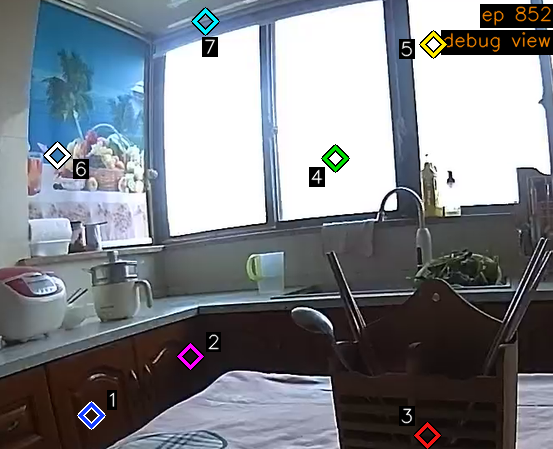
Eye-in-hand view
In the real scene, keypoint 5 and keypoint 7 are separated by 4 feet, point to point.
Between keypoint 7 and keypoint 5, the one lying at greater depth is keypoint 7.
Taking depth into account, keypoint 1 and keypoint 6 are 4 feet apart.
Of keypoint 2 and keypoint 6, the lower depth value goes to keypoint 2.
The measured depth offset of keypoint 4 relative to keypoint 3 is 7 feet.
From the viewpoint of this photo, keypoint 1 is 4 feet away.
